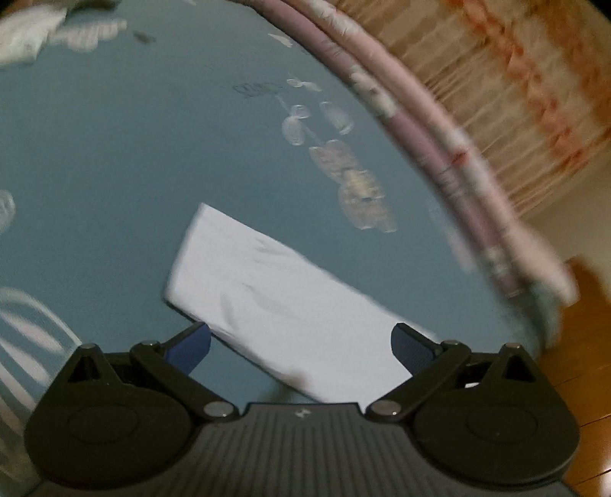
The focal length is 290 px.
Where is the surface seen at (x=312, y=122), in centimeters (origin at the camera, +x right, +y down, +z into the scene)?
(1.7, -21.9, 42.6)

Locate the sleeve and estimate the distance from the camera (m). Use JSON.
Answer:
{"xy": [274, 298], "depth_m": 0.210}

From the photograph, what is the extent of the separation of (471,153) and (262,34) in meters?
0.760

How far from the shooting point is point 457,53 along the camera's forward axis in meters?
1.511

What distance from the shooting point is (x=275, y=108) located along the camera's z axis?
37.0 cm

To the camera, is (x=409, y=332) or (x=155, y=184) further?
(x=155, y=184)

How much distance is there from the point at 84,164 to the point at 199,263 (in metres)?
0.116

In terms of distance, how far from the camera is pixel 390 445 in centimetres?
4.6

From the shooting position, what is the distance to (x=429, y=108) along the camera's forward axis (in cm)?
77.7

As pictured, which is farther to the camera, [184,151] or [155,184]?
[184,151]

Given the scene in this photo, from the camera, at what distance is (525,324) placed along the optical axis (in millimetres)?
951

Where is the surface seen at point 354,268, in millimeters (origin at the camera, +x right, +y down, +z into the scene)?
(58, 12, 305)

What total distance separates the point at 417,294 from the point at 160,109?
393mm

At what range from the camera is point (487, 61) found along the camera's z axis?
143.6cm

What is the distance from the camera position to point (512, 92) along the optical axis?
4.864ft

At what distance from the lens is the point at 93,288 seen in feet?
0.422

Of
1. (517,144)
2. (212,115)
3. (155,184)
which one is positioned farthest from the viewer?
(517,144)

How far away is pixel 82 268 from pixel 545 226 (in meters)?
2.899
